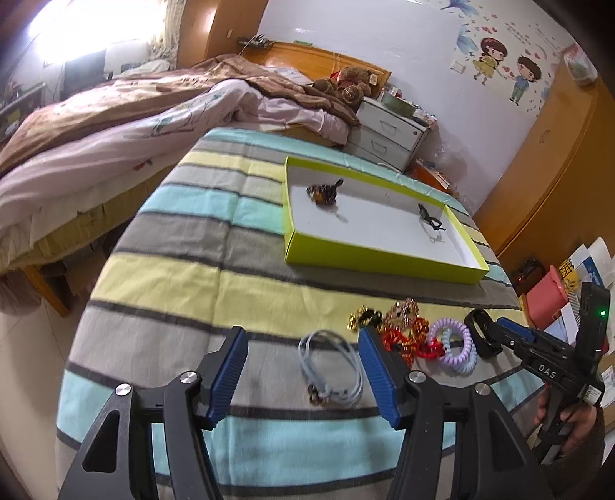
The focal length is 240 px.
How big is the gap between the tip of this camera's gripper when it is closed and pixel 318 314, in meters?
0.049

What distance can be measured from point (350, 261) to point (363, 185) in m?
0.160

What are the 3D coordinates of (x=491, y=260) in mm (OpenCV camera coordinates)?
(362, -17, 355)

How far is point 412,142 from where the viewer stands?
1062 mm

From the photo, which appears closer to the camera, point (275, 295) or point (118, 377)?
point (118, 377)

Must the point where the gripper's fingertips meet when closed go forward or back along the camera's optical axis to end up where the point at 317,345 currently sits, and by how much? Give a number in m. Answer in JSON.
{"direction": "forward", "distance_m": 0.031}

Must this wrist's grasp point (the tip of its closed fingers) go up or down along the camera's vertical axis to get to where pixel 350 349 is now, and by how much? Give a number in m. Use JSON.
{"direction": "down", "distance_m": 0.025}

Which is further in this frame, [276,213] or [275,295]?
[276,213]

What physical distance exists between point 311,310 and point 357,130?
4.424ft

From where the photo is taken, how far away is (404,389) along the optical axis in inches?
2.75

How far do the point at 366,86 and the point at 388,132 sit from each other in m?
0.354

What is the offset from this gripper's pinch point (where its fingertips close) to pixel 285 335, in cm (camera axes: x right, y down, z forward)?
(-1.4, 1.1, 2.9)

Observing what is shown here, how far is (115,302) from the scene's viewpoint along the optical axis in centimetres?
12.6

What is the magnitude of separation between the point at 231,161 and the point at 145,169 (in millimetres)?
373

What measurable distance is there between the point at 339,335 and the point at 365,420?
0.067 m

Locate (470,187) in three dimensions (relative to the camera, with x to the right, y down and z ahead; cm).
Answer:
(121.3, -59.8, 134.5)

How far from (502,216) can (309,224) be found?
1.252m

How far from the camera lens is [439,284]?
0.252 meters

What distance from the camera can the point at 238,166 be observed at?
28.0 centimetres

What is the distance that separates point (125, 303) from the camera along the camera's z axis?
12.8cm

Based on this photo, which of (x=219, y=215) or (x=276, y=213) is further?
(x=276, y=213)

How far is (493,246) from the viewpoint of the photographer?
87.0 cm

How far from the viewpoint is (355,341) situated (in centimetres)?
17.3

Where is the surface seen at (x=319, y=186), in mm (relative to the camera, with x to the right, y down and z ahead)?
(17, -97, 266)

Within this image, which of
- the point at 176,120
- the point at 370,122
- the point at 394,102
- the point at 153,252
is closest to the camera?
the point at 153,252

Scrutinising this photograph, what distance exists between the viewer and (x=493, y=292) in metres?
0.288

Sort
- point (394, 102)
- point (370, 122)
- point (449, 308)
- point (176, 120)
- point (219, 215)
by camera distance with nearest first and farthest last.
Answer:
point (219, 215)
point (449, 308)
point (176, 120)
point (394, 102)
point (370, 122)
